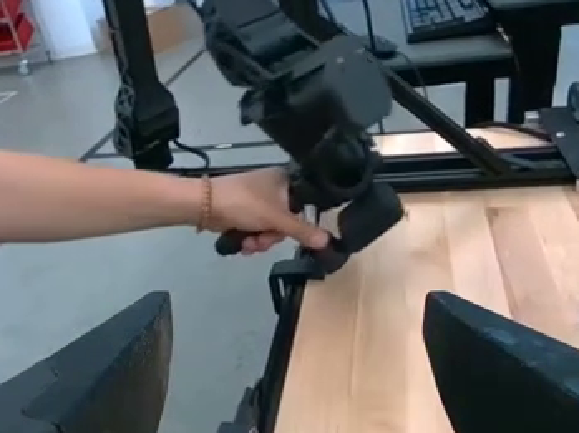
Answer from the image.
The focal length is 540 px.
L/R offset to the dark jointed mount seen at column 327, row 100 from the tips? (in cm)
4.1 cm to the right
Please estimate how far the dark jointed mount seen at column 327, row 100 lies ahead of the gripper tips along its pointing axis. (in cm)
Approx. 30.3 cm
